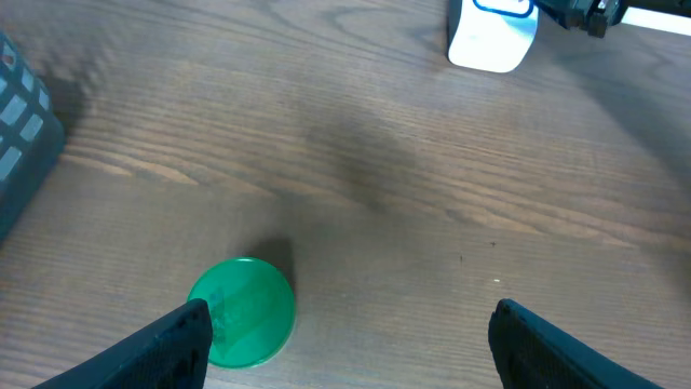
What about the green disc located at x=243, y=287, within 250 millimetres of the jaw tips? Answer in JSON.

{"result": true}

